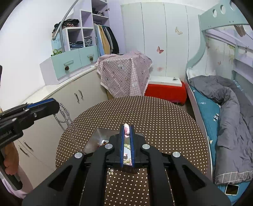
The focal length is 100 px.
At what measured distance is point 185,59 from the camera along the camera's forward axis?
4.352ft

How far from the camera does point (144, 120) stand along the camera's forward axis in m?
0.377

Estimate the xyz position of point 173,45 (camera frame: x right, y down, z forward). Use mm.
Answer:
(786, -956, 1273)

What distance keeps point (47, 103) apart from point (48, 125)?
2.477 feet

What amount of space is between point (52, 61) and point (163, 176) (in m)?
1.014

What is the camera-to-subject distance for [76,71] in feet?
3.113

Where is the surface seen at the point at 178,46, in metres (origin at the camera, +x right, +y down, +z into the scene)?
(0.866, -0.937, 1.253)

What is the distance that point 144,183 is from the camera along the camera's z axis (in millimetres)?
182

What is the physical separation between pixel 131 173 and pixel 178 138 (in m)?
0.191

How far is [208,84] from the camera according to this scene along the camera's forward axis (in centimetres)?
95.7

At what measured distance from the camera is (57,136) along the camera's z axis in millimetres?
684

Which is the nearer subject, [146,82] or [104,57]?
[104,57]

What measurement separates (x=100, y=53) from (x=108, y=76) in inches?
14.79

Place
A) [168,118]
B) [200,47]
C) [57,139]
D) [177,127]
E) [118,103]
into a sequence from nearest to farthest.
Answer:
[177,127], [168,118], [118,103], [57,139], [200,47]

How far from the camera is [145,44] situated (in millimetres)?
1435

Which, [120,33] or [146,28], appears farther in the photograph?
[120,33]

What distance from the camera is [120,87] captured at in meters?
1.213
